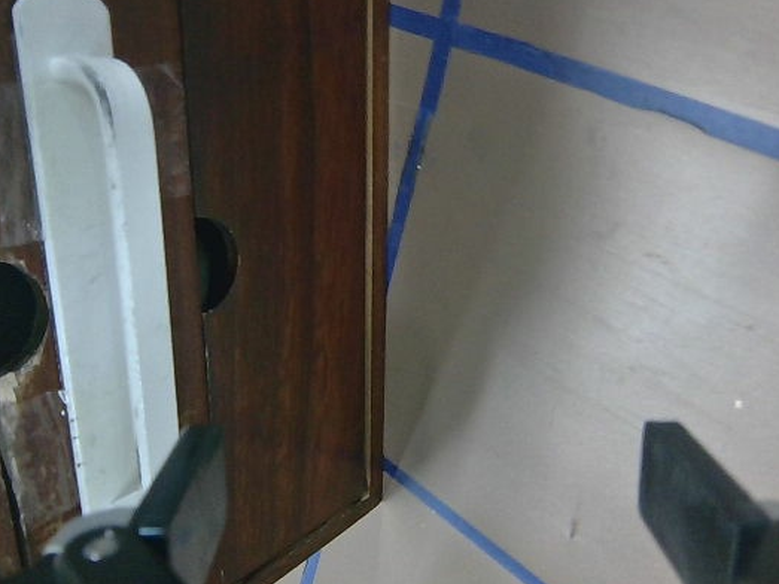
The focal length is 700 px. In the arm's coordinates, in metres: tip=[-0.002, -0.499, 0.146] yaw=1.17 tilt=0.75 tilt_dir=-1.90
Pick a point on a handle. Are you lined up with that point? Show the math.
Handle: at (85, 99)
Where the gripper would land, going straight down: (686, 290)
Gap right in the picture ≈ -0.120 m
Gap up in the picture ≈ 0.075 m
Picture right, in the arm's axes = (cos(yaw), sin(yaw)) = (cos(1.17), sin(1.17)) = (0.390, 0.921)
Picture up, in the arm's axes = (-sin(yaw), cos(yaw)) = (-0.921, 0.390)
Move = gap right × picture right + gap up × picture up = -0.120 × (0.390, 0.921) + 0.075 × (-0.921, 0.390) = (-0.116, -0.081) m
Target = tip + move = (-0.002, -0.499) + (-0.116, -0.081) = (-0.118, -0.580) m
Length of the move = √((-0.116)² + (-0.081)²) = 0.141 m
Lined up (within 0.02 m)? 0.141 ≥ 0.02, so no
